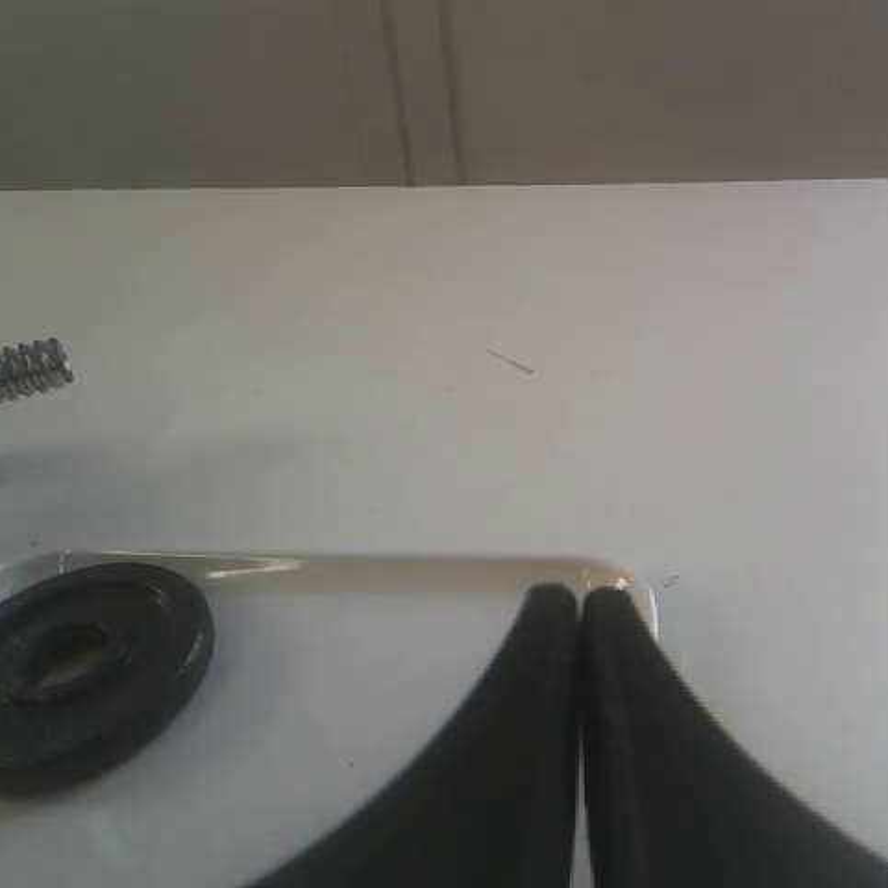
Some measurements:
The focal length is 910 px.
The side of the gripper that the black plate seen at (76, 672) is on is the left.
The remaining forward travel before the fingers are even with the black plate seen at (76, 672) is 18.4 centimeters.
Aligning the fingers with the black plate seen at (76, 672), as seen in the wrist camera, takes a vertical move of 13.8 centimeters down.
